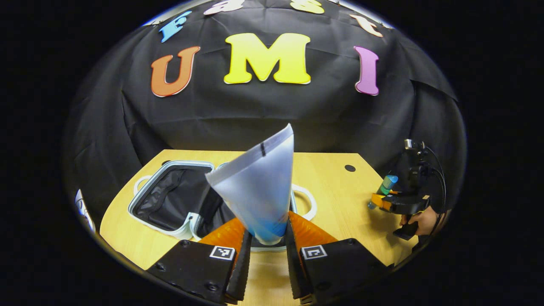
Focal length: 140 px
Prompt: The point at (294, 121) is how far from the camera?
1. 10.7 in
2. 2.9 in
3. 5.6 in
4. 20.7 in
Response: 4.

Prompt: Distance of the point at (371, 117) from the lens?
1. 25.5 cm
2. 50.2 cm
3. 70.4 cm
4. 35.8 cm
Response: 2.

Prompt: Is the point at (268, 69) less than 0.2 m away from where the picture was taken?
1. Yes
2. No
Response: 2.

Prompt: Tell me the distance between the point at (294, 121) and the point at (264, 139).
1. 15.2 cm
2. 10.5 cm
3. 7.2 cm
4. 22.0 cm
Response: 1.

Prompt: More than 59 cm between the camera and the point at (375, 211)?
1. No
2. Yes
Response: 1.

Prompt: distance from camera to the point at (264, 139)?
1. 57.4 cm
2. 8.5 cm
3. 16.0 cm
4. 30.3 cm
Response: 1.

